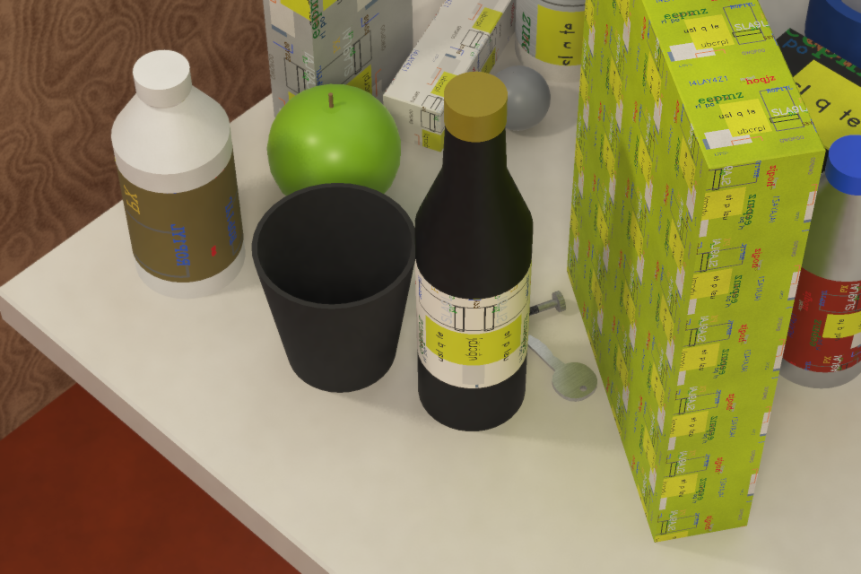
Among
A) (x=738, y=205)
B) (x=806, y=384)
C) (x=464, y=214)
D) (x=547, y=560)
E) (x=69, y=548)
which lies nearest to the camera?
(x=738, y=205)

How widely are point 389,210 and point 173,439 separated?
0.568 ft

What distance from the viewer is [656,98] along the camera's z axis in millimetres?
898

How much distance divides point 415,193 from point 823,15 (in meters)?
0.283

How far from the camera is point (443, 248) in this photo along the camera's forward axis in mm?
994

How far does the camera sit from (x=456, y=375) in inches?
41.89

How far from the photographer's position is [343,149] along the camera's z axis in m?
1.149

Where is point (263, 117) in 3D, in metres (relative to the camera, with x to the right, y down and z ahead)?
(-0.105, -0.106, 1.255)

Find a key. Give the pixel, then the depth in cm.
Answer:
(566, 374), 112.2 cm

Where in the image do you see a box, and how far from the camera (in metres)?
(689, 242), 0.883 metres

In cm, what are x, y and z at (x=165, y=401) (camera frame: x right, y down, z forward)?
(-14.7, 6.4, 111.6)

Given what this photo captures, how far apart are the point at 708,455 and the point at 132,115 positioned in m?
0.356

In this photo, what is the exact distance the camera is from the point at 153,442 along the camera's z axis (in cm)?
112.5

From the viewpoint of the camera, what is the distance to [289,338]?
1.088 m

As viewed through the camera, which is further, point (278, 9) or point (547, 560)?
point (278, 9)

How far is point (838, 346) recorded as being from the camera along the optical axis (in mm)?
1089

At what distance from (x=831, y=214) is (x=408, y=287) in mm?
226

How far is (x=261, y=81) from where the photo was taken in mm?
1901

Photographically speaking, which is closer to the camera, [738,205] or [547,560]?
[738,205]
